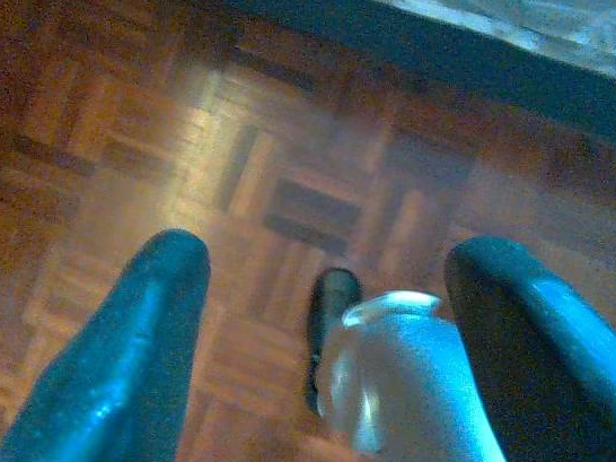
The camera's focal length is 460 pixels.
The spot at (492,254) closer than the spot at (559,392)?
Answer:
No.
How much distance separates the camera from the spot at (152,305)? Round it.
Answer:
7 cm.
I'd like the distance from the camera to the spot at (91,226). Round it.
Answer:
66 cm.
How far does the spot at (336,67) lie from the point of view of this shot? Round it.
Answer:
66 cm.
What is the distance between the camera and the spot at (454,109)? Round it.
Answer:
66 cm.
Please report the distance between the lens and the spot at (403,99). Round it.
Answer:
66 cm.
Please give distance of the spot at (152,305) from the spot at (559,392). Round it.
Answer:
6 cm.
